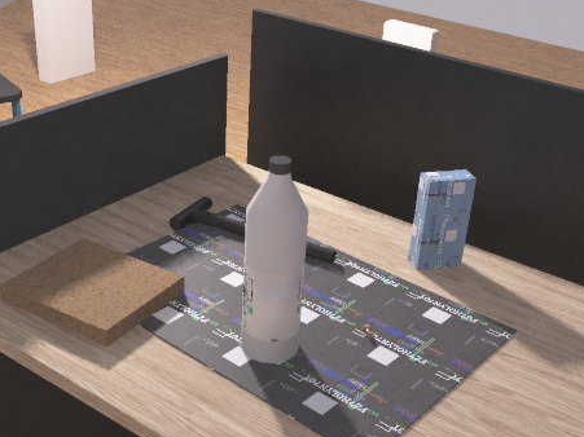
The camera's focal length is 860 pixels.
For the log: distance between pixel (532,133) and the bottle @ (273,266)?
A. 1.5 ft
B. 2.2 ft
B
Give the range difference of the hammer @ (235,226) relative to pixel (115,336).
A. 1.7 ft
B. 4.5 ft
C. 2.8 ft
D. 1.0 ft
D
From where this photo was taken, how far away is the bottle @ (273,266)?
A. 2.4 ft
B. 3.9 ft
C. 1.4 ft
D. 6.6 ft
B
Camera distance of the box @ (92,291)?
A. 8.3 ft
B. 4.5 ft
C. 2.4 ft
B
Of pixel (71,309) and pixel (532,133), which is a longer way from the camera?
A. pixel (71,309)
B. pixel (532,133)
B
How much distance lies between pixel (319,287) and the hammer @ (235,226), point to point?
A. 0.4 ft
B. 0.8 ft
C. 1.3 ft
B
